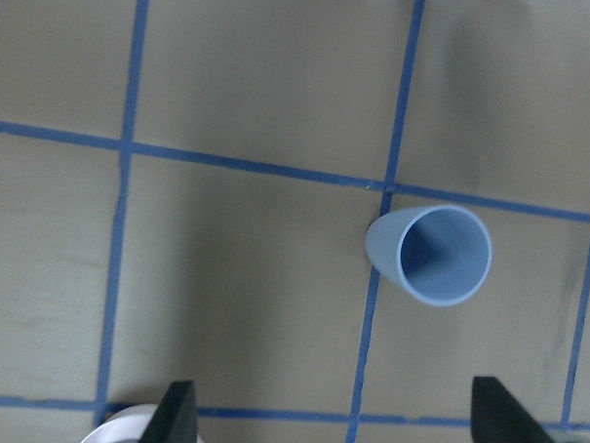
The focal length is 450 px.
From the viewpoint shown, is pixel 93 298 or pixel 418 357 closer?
pixel 93 298

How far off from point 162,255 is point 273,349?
0.16 meters

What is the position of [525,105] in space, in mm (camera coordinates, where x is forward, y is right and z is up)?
(486, 248, 125)

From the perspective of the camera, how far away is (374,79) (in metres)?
0.46

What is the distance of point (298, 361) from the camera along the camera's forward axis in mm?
500

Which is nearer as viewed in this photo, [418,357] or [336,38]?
[336,38]

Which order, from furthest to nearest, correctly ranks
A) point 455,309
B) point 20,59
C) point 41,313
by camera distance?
point 455,309 → point 41,313 → point 20,59

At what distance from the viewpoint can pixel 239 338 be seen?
0.49 meters

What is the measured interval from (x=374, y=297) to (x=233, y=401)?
194 millimetres

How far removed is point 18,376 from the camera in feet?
1.52

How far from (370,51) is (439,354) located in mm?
346

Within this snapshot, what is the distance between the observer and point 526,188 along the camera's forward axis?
510mm

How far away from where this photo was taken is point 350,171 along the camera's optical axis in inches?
18.52

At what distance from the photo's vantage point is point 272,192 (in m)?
0.46

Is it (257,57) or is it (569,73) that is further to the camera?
(569,73)

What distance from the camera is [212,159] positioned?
0.45 metres

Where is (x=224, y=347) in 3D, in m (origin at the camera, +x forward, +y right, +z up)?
(0.486, -0.076, -0.136)

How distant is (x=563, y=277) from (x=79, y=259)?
536 mm

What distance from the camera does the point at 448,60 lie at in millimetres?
468

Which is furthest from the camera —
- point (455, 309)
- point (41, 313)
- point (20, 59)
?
point (455, 309)

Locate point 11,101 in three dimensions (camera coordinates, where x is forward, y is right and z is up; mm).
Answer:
(418, -263, 111)

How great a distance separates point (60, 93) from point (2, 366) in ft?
0.93

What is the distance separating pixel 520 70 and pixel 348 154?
20.4cm
